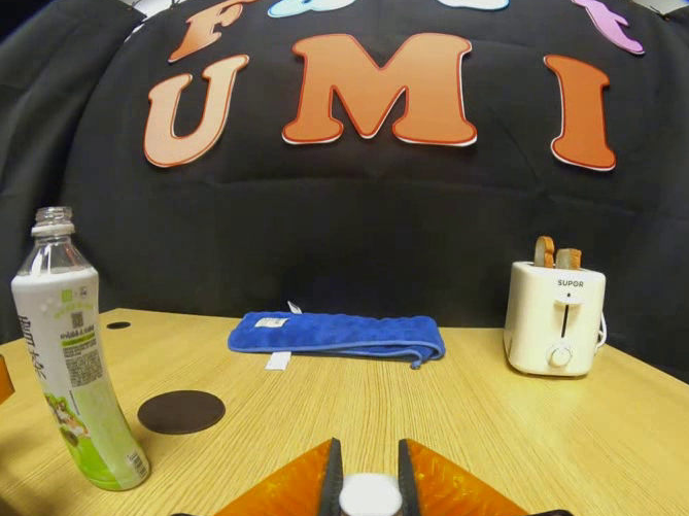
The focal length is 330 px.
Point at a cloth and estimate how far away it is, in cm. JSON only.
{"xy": [338, 334], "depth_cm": 51.3}
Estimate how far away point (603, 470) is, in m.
0.190
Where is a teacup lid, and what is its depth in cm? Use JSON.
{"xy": [370, 511], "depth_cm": 8.7}
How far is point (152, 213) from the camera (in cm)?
61.4
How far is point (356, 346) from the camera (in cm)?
49.1
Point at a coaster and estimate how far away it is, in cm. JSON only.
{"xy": [180, 412], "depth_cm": 29.1}
